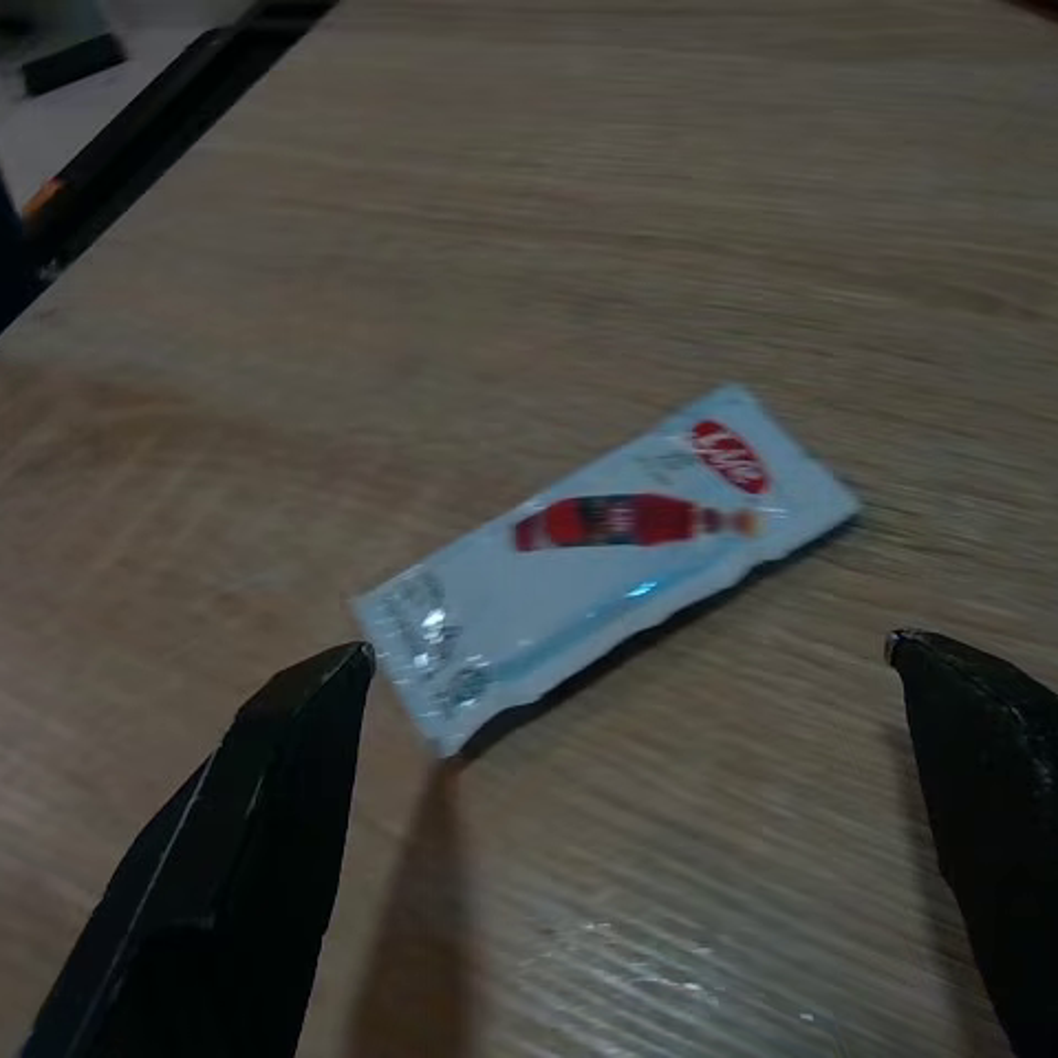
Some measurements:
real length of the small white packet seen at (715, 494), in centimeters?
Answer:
Around 7.9 cm
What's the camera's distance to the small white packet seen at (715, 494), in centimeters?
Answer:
Around 15.2 cm
